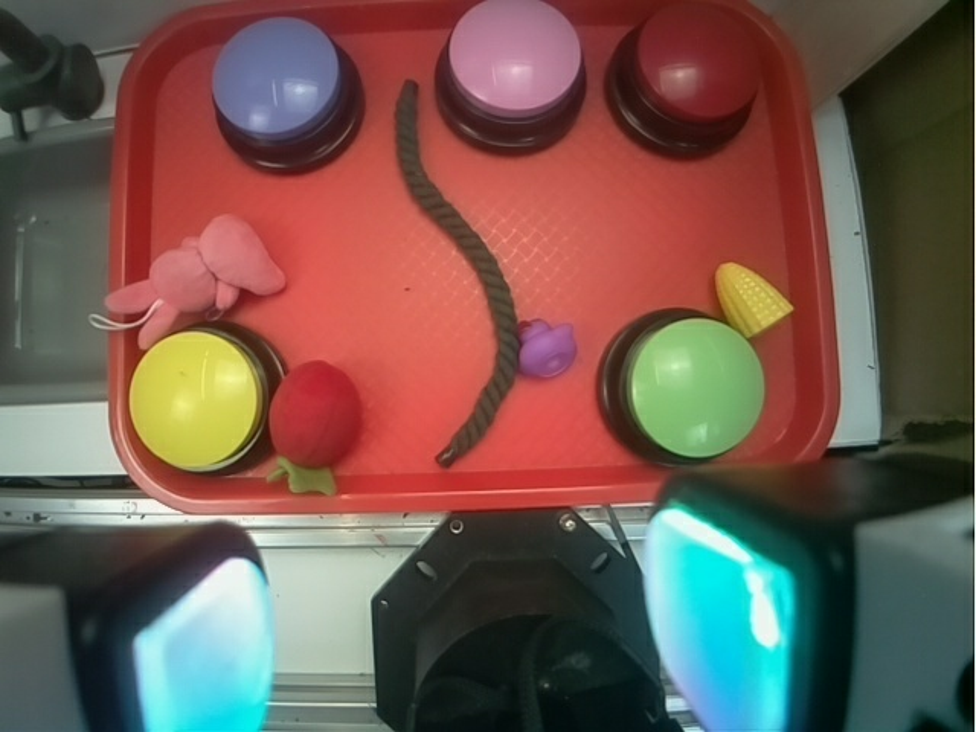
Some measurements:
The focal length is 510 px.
width of the red plush strawberry in scene (mm):
44
approx. length of the red plush strawberry (mm):
70
the pink button at (513, 63) depth estimate (mm):
250
distance camera to the red tray (mm):
278
the red plush strawberry depth (from camera) (mm):
241
